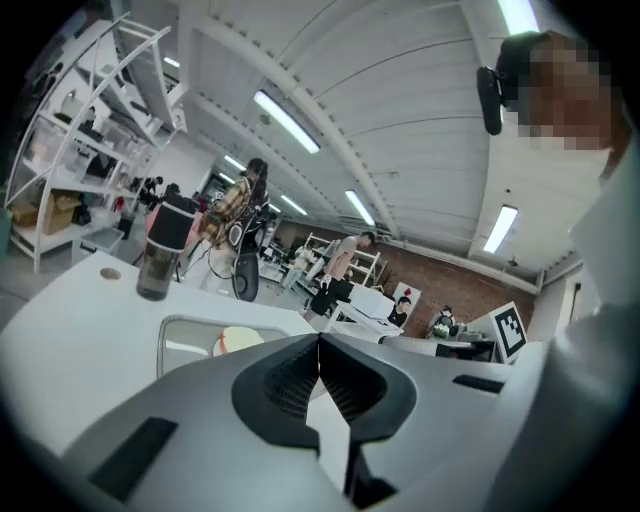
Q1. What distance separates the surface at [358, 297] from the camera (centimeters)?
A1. 155.9 centimeters.

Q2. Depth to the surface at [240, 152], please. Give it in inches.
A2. 152.0 inches.

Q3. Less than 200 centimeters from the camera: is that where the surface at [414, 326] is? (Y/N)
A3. N.

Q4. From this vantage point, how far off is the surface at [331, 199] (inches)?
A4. 171.6 inches.

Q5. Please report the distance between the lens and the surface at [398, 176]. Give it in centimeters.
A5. 216.1 centimeters.

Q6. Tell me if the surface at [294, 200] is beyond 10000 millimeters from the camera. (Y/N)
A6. N.

